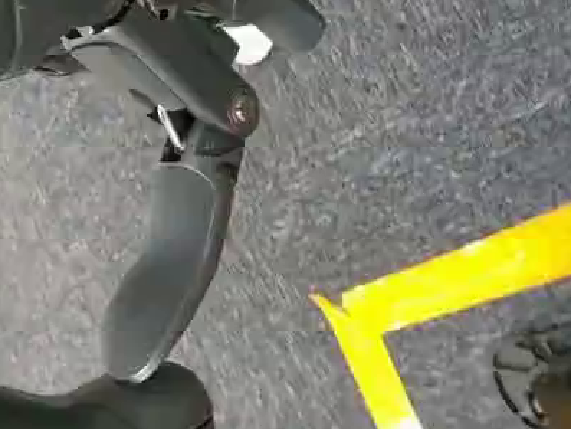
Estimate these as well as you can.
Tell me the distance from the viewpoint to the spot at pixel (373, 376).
74.5cm, roughly.
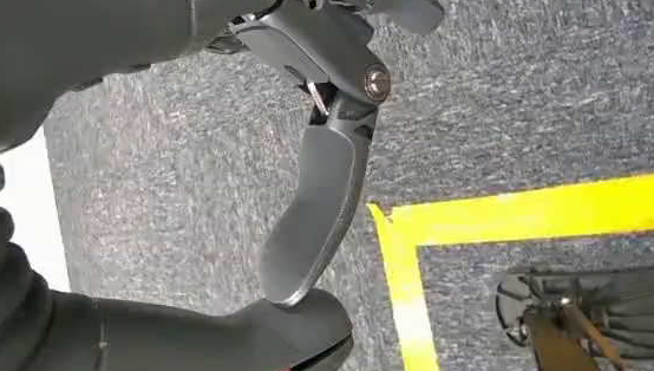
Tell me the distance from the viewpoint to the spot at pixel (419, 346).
74.7cm, roughly.
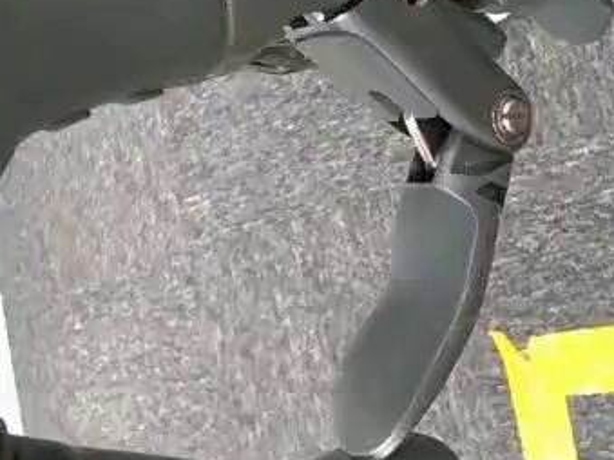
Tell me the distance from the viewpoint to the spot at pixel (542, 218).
68.6cm, roughly.
